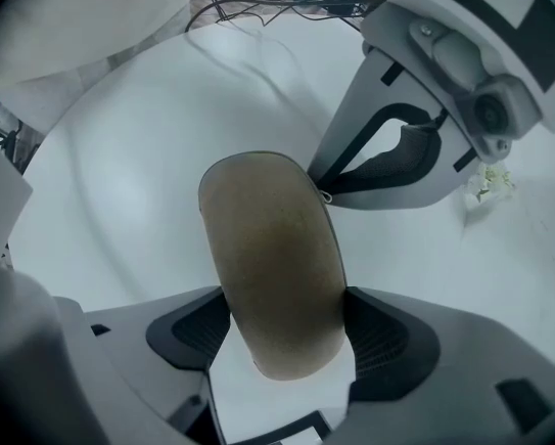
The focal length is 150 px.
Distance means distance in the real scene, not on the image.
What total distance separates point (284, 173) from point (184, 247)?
10.4 centimetres

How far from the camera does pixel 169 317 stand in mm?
46

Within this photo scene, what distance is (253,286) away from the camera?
0.227ft

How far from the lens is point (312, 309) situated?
0.070 m

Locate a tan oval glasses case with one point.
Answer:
(271, 254)

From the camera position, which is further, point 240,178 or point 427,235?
point 427,235

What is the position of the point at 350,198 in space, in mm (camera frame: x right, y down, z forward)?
(50, -16, 100)

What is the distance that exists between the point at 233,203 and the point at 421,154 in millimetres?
110

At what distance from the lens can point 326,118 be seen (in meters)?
0.181

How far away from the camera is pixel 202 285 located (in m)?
0.121

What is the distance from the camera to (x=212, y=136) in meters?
0.141

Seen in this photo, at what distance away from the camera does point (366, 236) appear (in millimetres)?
169

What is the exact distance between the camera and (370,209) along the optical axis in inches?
3.87

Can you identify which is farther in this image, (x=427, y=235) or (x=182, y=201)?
(x=427, y=235)

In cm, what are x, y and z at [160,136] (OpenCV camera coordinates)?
(-12.2, -8.6, 12.7)

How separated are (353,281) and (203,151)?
0.681ft

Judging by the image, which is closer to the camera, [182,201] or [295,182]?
[295,182]

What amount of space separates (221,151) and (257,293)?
13.4 centimetres
